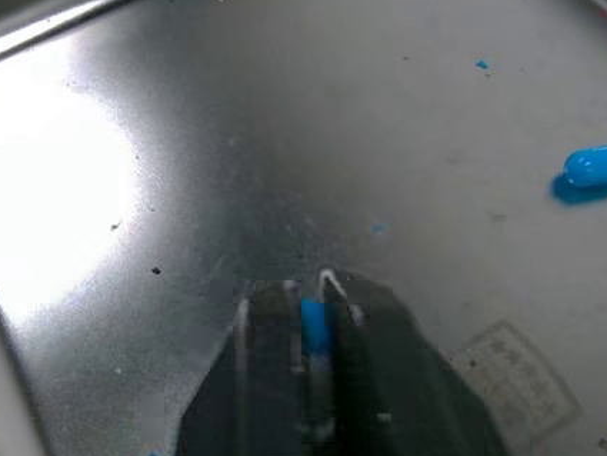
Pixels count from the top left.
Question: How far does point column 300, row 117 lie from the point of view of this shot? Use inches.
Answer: Maybe 5.0 in.

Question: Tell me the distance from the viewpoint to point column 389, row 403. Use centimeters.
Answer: Depth: 6.7 cm.

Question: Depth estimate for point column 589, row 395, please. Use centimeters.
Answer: Roughly 9.8 cm from the viewpoint.

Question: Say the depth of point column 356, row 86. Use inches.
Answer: Estimated at 5.2 in.

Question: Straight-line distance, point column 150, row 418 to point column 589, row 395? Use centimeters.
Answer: Just about 7.6 cm.

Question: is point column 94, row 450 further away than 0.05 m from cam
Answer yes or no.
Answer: Yes

